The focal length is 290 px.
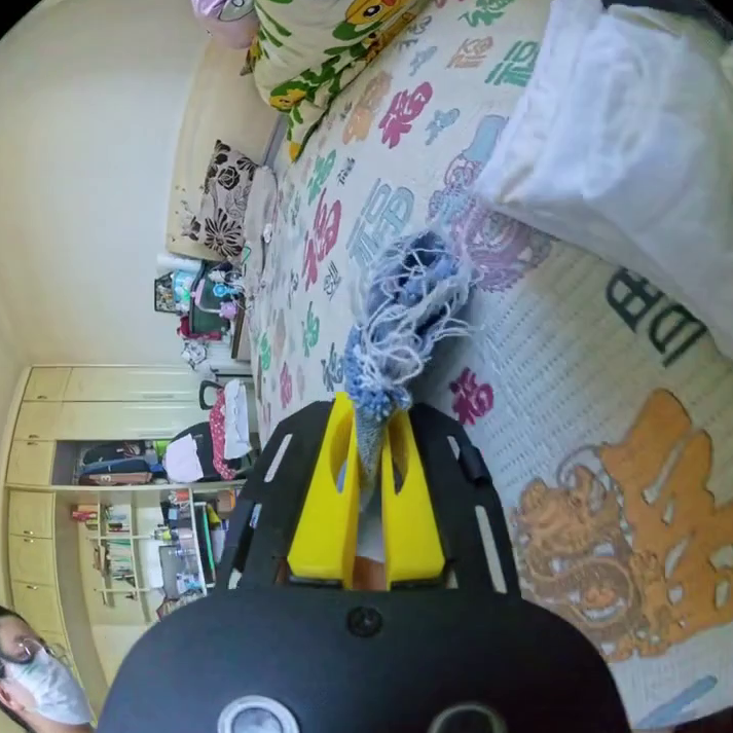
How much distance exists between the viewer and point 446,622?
38mm

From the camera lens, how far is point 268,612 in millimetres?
40

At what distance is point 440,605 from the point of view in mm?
42

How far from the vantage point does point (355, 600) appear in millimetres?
43

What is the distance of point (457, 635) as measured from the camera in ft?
0.118

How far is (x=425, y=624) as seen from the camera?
3.8 centimetres

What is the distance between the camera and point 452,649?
3.4cm

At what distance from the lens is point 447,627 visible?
0.123 feet

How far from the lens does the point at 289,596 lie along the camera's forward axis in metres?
0.043
